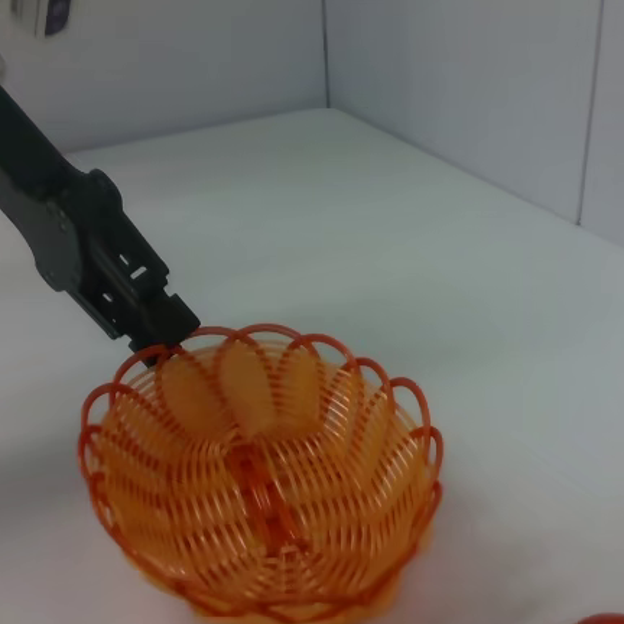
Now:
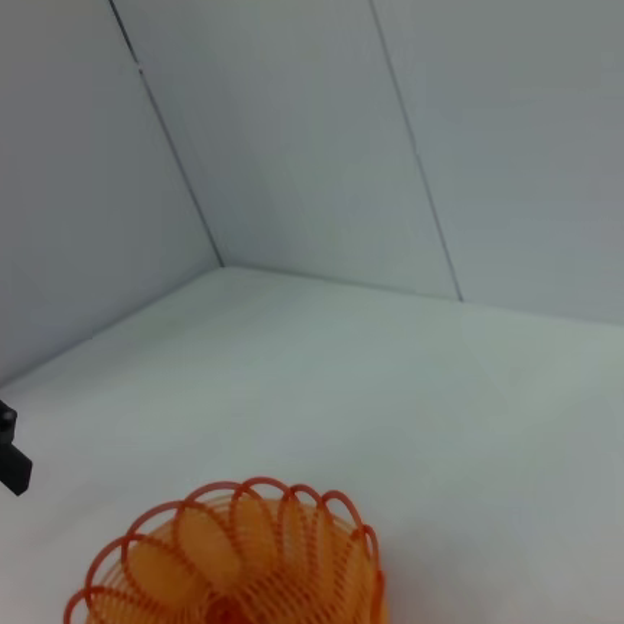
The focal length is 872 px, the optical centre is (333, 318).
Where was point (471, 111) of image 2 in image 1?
out of view
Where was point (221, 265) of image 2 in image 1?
[328, 104]
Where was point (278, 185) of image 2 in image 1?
[426, 38]
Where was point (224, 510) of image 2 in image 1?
[275, 356]
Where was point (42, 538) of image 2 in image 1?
[76, 316]
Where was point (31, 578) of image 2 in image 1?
[54, 352]
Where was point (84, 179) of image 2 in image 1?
out of view
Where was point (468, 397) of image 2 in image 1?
[564, 331]
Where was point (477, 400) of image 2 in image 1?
[573, 337]
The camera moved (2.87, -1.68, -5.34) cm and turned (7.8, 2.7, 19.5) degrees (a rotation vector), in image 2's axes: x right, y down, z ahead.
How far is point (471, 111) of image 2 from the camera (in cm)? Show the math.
In image 1: out of view, so can't triangulate
Depth ≈ 57.1 cm
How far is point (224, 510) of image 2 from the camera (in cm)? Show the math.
In image 1: (275, 356)
Lens distortion: small
With the camera's turn undone = (275, 356) rotated by (-7.8, -2.7, -19.5) degrees = (270, 499)
Disparity in x = 270 - 224 = 46 px
Pixels from centre = 270 - 333 = -63 px
Depth = (focal length × move right - pixels from centre × move ahead) / disparity = (872 × 2.87 - (-63) × (-5.34)) / 46 = (2502.64 - 336.42) / 46 = 2166.22 / 46 = 47.1 cm
